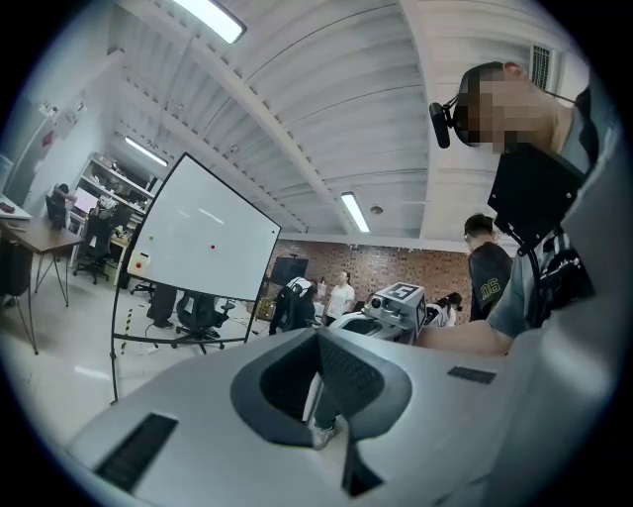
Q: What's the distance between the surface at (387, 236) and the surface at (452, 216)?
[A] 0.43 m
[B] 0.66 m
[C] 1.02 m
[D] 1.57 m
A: [D]
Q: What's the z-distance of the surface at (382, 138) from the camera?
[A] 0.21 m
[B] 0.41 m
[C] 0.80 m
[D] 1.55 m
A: [D]
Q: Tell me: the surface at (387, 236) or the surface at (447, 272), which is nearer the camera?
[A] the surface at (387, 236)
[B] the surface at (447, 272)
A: [B]
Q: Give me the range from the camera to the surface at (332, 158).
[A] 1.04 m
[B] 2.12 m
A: [B]
